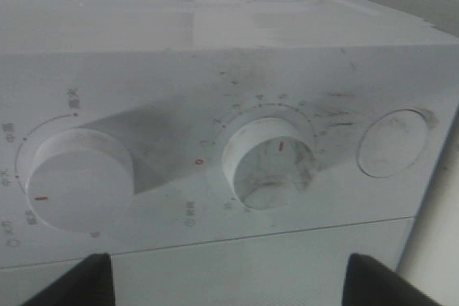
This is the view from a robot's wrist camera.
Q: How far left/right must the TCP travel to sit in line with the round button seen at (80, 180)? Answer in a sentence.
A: I need to move sideways to line up with the round button seen at (80, 180), and the move is 5.1 centimetres to the left.
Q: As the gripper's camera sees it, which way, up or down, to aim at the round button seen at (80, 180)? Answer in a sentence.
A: In the wrist camera image, pointing straight at the round button seen at (80, 180) requires the gripper to move up.
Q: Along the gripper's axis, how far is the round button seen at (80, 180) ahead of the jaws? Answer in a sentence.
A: Depth-wise, along the approach, the round button seen at (80, 180) lies in front of the fingers by 3.4 centimetres.
